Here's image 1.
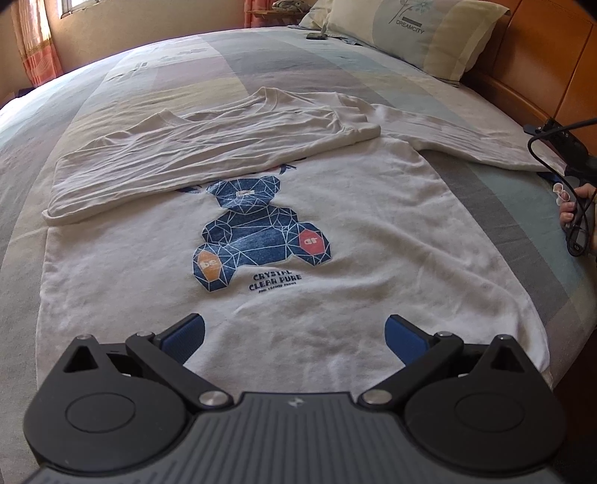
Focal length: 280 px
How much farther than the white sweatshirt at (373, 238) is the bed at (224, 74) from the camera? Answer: Looks like 243 millimetres.
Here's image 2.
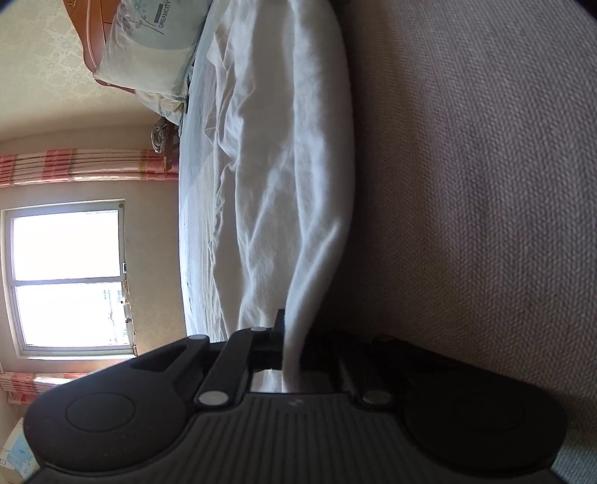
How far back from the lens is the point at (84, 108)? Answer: Estimated at 1449 millimetres.
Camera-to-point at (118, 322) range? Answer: The depth is 2088 millimetres.
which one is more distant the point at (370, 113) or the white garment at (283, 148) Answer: The white garment at (283, 148), it's more distant.
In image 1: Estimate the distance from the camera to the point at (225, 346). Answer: It's about 159 millimetres away.
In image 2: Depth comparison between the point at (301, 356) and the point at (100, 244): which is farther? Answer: The point at (100, 244) sits farther back.
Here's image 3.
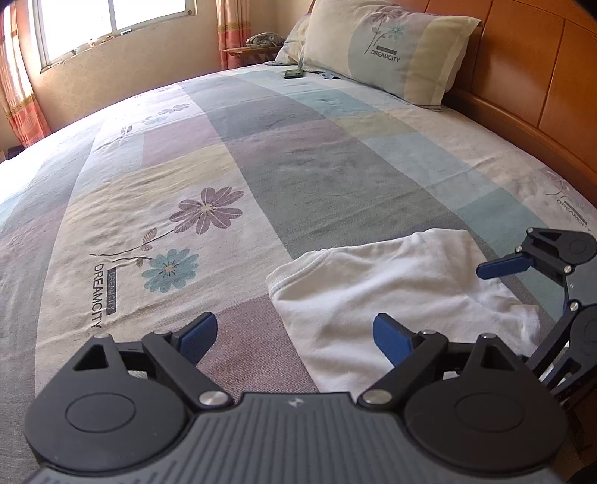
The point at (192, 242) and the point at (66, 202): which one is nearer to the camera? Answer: The point at (192, 242) sits closer.
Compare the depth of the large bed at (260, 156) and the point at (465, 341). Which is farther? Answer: The large bed at (260, 156) is further.
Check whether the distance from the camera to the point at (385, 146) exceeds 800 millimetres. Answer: no
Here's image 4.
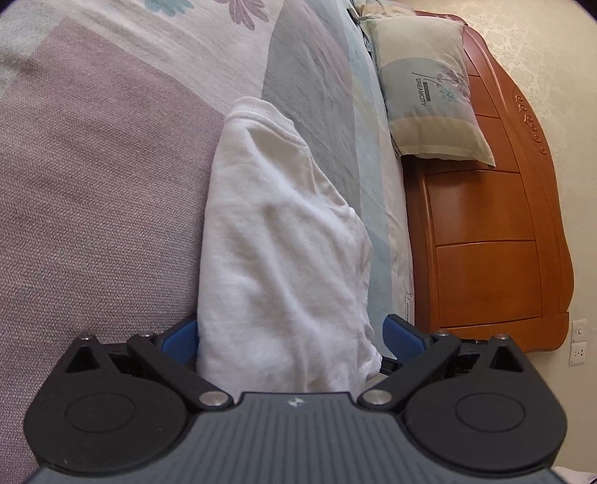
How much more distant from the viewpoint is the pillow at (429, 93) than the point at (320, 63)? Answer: About 343 millimetres.
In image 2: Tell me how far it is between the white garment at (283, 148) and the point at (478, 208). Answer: I get 101 millimetres.
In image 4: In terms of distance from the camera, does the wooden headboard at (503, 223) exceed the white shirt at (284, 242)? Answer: yes
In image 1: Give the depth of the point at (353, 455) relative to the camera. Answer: 44 millimetres or so.
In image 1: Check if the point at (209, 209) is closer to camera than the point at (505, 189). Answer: yes
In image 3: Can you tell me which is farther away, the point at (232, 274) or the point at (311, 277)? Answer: The point at (232, 274) is further away.
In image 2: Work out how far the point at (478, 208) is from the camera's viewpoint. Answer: I'd estimate 58 millimetres.
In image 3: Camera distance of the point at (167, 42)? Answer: It's about 1552 millimetres away.
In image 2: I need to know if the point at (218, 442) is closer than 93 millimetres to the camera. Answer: yes
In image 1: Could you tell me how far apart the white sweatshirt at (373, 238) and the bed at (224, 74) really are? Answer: Around 469 millimetres.
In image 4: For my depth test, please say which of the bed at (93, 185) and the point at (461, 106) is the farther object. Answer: The point at (461, 106) is deeper.
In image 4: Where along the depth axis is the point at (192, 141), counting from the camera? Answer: Its depth is about 149 millimetres.
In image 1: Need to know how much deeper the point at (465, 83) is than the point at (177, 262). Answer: 460 millimetres, approximately.
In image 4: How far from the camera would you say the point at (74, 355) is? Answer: The point at (74, 355) sits about 64 millimetres away.
